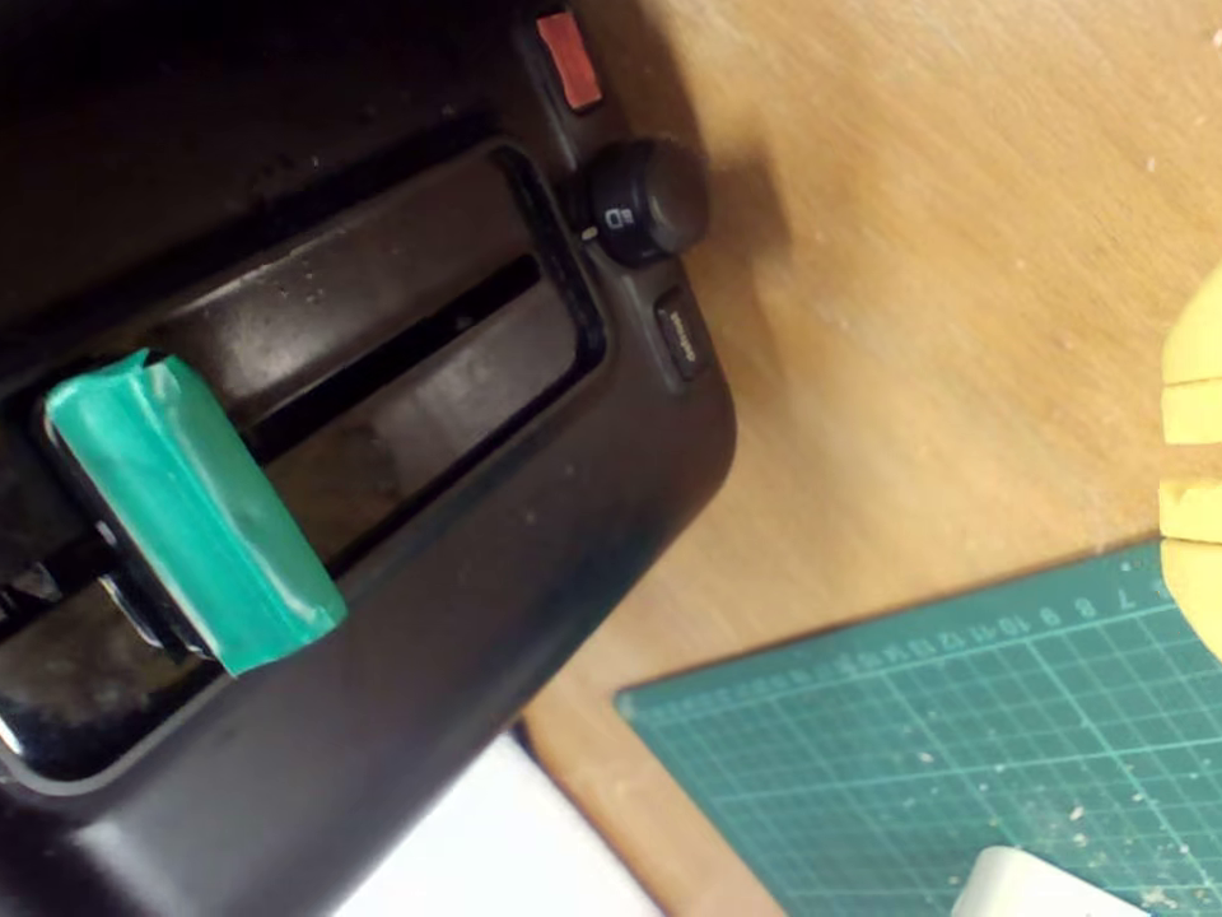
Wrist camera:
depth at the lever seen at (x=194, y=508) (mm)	166
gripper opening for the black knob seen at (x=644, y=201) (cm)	3.8
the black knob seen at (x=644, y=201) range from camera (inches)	10.7
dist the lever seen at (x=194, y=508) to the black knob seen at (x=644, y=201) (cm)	15.7
